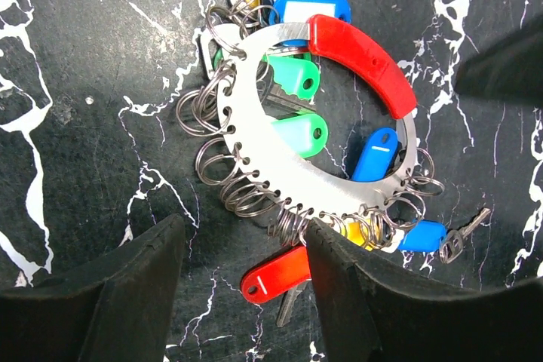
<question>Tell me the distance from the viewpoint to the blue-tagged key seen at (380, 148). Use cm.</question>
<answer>17.7</answer>
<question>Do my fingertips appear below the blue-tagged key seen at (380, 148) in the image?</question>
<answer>yes</answer>
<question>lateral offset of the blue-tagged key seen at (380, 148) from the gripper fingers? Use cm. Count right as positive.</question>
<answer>+7.4</answer>
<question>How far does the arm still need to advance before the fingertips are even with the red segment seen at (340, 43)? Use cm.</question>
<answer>6.5</answer>
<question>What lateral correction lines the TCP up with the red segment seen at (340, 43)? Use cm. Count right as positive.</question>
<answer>+4.5</answer>
